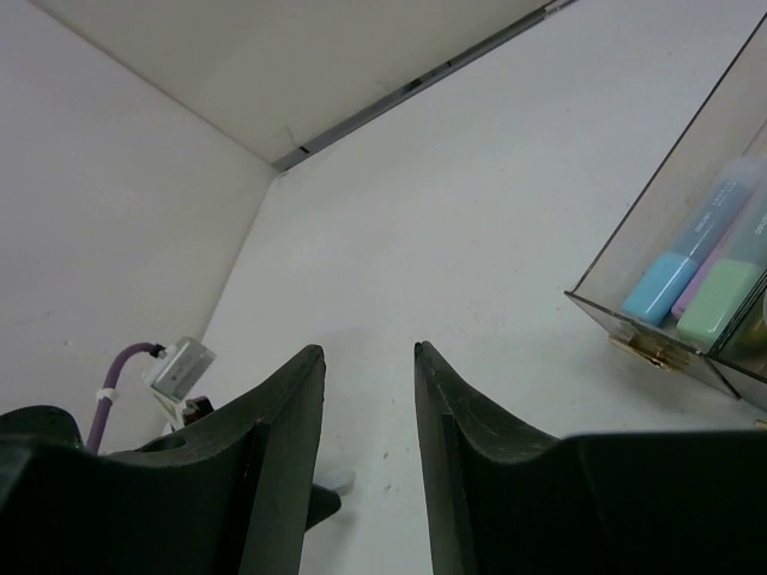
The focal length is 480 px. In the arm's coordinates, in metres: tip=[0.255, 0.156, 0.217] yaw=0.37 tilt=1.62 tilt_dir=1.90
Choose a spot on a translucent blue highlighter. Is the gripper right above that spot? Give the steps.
Translucent blue highlighter: at (669, 274)
Spot straight below the gripper: (632, 504)
Offset right in the picture: about 0.071 m
Offset up in the picture: about 0.106 m
Picture right, in the arm's axes = (cos(yaw), sin(yaw)) = (cos(0.37), sin(0.37)) = (0.932, 0.362)
Picture up, in the arm's axes = (-sin(yaw), cos(yaw)) = (-0.362, 0.932)
Move = offset right * picture right + offset up * picture up = 0.071 * (0.932, 0.362) + 0.106 * (-0.362, 0.932) = (0.028, 0.124) m
Target = tip + move = (0.255, 0.156) + (0.028, 0.124) = (0.283, 0.280) m
Length of the move = sqrt(0.028^2 + 0.124^2) = 0.127 m
Lined up (within 0.02 m)? 0.127 >= 0.02, so no
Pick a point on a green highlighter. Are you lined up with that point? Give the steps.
Green highlighter: at (734, 276)
Spot straight below the gripper: (632, 504)
Offset right in the picture: about 0.097 m
Offset up in the picture: about 0.075 m
Picture right, in the arm's axes = (cos(yaw), sin(yaw)) = (cos(0.37), sin(0.37)) = (0.932, 0.362)
Picture up, in the arm's axes = (-sin(yaw), cos(yaw)) = (-0.362, 0.932)
Move = offset right * picture right + offset up * picture up = 0.097 * (0.932, 0.362) + 0.075 * (-0.362, 0.932) = (0.063, 0.105) m
Target = tip + move = (0.255, 0.156) + (0.063, 0.105) = (0.318, 0.261) m
Length of the move = sqrt(0.063^2 + 0.105^2) = 0.122 m
Lined up (within 0.02 m)? 0.122 >= 0.02, so no
